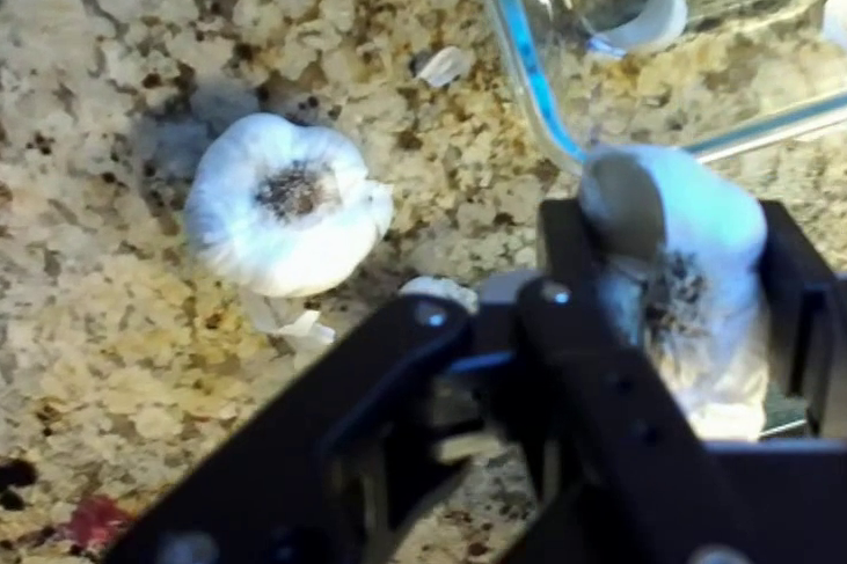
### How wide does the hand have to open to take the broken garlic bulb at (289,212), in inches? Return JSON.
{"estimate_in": 2.4}

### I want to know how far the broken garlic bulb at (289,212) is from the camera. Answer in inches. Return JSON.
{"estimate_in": 10.5}

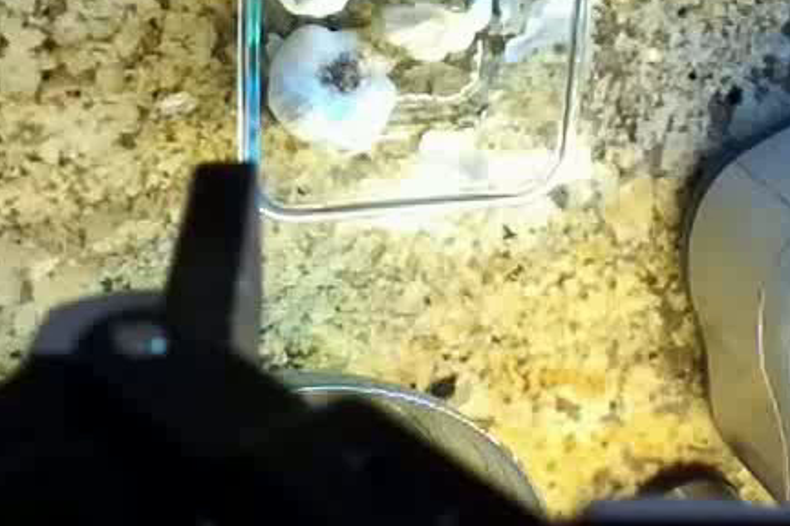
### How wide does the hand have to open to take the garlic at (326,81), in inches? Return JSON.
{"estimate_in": 2.4}

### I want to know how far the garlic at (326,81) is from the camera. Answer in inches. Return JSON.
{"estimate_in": 24.9}

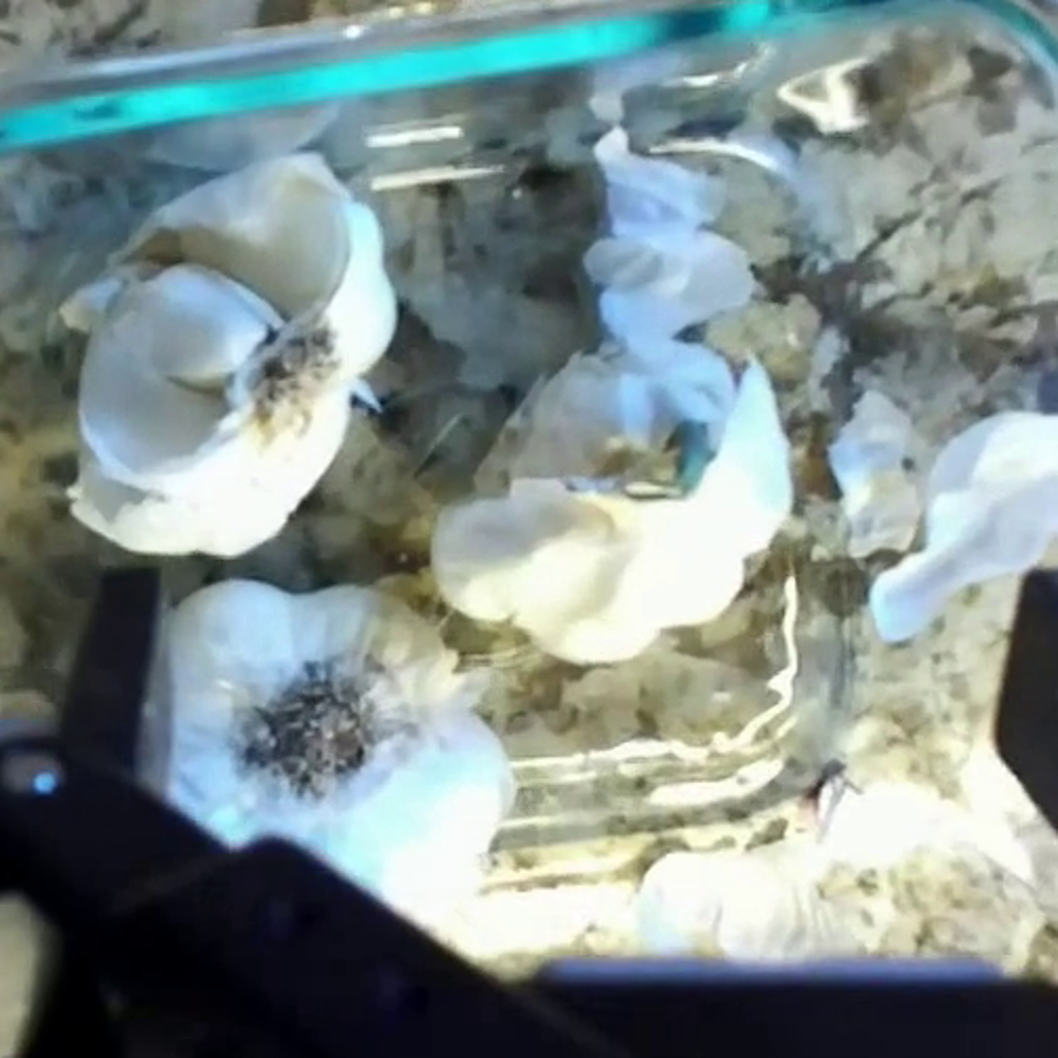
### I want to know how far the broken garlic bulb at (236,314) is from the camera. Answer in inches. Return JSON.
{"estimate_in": 8.5}

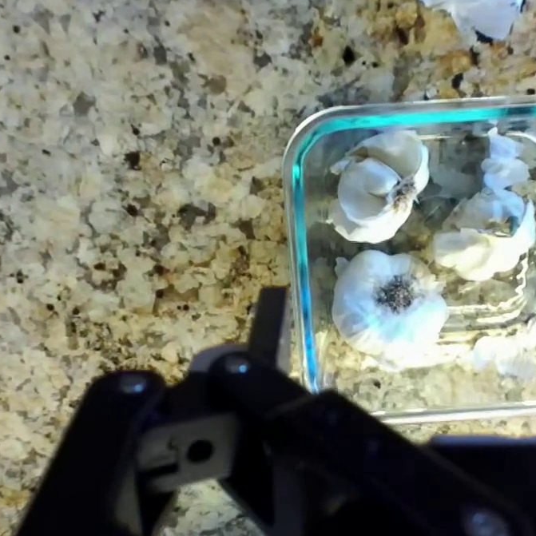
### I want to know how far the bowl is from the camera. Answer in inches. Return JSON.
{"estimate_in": 14.6}

